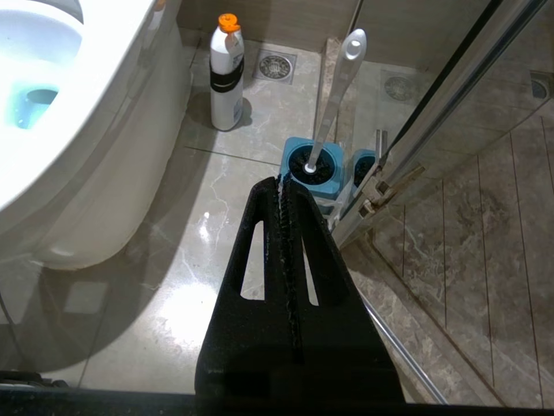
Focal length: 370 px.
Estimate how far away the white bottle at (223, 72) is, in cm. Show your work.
Real size ≈ 6.6 cm
Edges: (209, 72), (243, 72)
Size in pixels = 243 - 209 = 34 px
Depth = focal length × real size / size in pixels = 370 × 6.6 / 34 = 71.8 cm
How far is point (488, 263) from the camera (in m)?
0.734
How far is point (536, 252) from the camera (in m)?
0.750
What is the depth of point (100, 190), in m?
0.576
